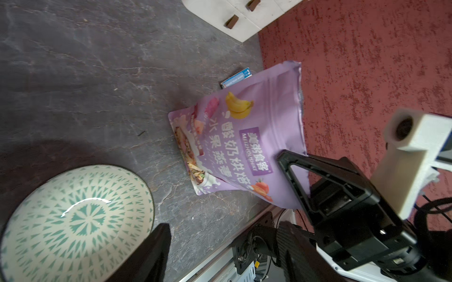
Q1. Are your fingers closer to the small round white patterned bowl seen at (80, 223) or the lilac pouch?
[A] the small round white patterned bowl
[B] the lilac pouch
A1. [B]

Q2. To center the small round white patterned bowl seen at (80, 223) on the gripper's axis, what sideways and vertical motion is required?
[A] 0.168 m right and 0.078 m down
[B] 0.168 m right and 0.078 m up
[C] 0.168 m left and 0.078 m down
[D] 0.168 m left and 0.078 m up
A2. [C]

